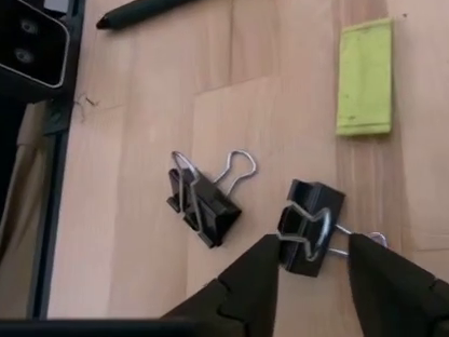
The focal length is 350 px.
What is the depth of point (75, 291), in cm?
17.9
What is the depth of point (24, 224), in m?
0.437
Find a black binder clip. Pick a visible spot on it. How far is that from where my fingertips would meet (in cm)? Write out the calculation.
Where the fingertips would meet: at (312, 248), depth: about 10.9 cm
Black binder clip: at (308, 226), depth: about 12.7 cm
Ahead = object depth - fingertip depth = 12.7 - 10.9 = 1.8 cm
Right of the fingertips: about 0.0 cm
Down from the fingertips: about -0.5 cm
Straight-line distance = sqrt(ahead^2 + right^2 + down^2) = sqrt(1.8^2 + 0.0^2 + (-0.5)^2) = 1.9 cm
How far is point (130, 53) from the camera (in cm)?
19.6
